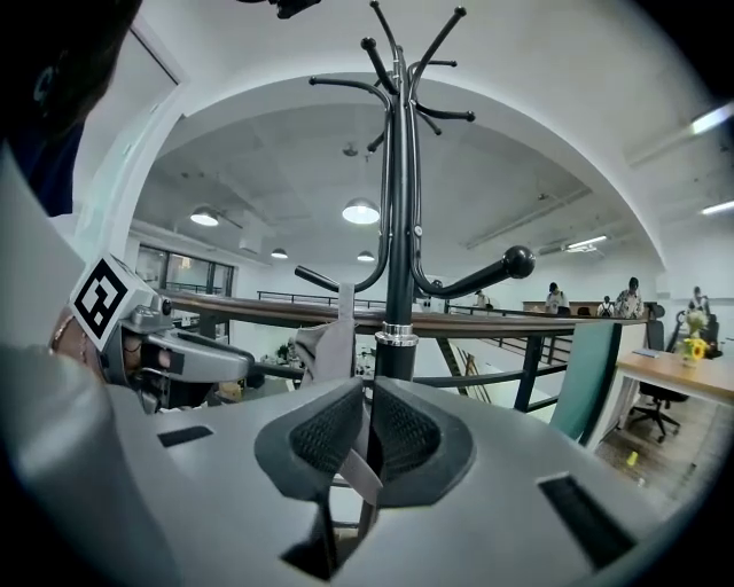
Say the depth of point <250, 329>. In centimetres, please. roughly 384.2 cm
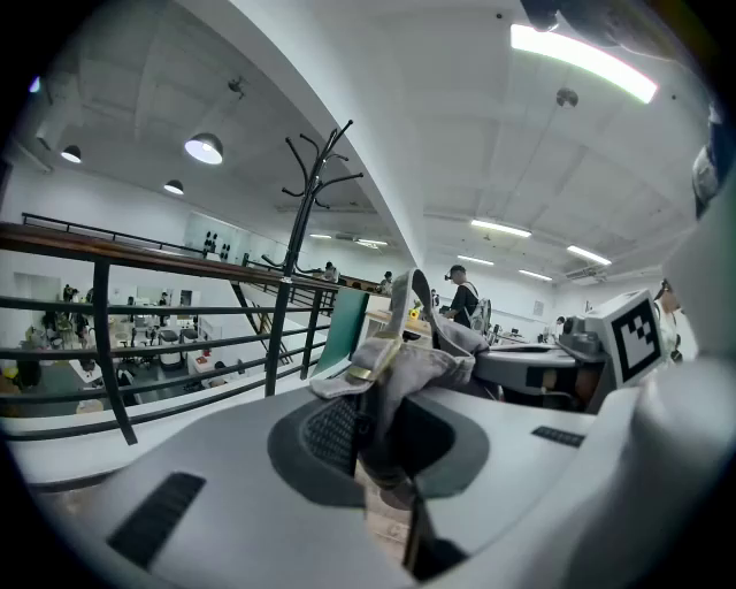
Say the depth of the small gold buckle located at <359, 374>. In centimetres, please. roughly 8.7 cm
